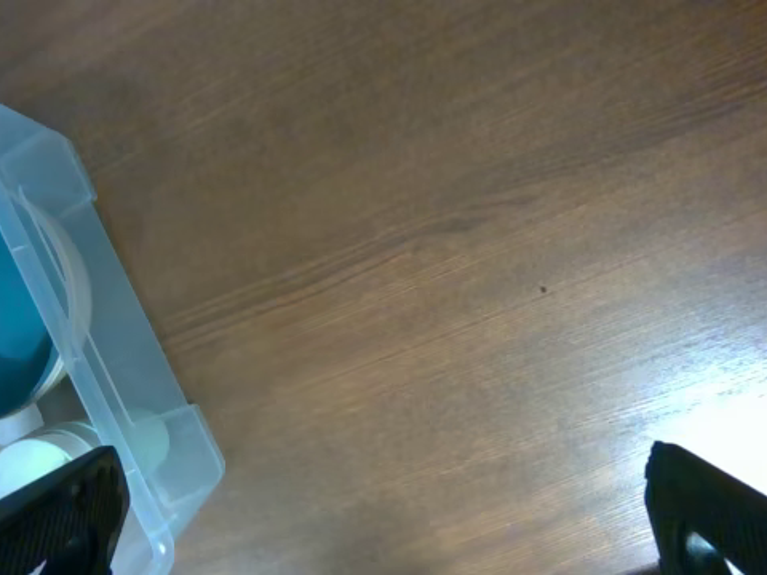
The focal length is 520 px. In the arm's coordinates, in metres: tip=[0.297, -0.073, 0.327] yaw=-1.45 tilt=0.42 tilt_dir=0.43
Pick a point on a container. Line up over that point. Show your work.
Container: at (32, 198)
Spot straight below the gripper: (430, 318)
Gap right in the image ≈ -0.294 m
Gap up in the image ≈ 0.090 m
Image right, in the arm's axes = (cos(yaw), sin(yaw)) = (cos(-1.45), sin(-1.45)) = (0.121, -0.993)
Image up, in the arm's axes = (-sin(yaw), cos(yaw)) = (0.993, 0.121)
Move = gap right · image right + gap up · image up = -0.294 · (0.121, -0.993) + 0.090 · (0.993, 0.121) = (0.054, 0.303) m
Target = tip + move = (0.297, -0.073) + (0.054, 0.303) = (0.351, 0.230) m
Distance to move = √(0.054² + 0.303²) = 0.308 m
Lined up before moving (within 0.02 m)? 0.308 ≥ 0.02, so no
